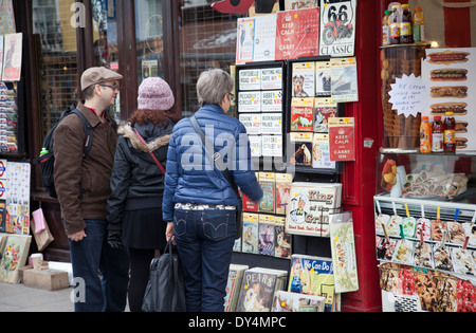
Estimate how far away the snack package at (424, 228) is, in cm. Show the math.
Opposite edges: (423, 217), (424, 240)
Actual size ≈ 15.8 cm
Size in the image = √((424 − 423)² + (240 − 217)²) = 23 px
Focal length ≈ 680 px
Distance = focal length × actual size ÷ size in the image = 680 × 15.8 ÷ 23 = 467.1 cm
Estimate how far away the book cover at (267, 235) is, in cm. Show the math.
Opposite edges: (266, 214), (266, 254)
Actual size ≈ 33.5 cm
Size in the image = 254 − 214 = 40 px
Distance = focal length × actual size ÷ size in the image = 680 × 33.5 ÷ 40 = 569.5 cm
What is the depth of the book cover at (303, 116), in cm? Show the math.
Opposite edges: (302, 97), (302, 131)
Actual size ≈ 27.0 cm
Size in the image = 131 − 97 = 34 px
Distance = focal length × actual size ÷ size in the image = 680 × 27.0 ÷ 34 = 540.0 cm
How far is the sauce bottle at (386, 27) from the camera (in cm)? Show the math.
Opposite edges: (386, 10), (385, 45)
Actual size ≈ 25.8 cm
Size in the image = √((386 − 385)² + (45 − 10)²) = 35 px
Distance = focal length × actual size ÷ size in the image = 680 × 25.8 ÷ 35 = 501.3 cm
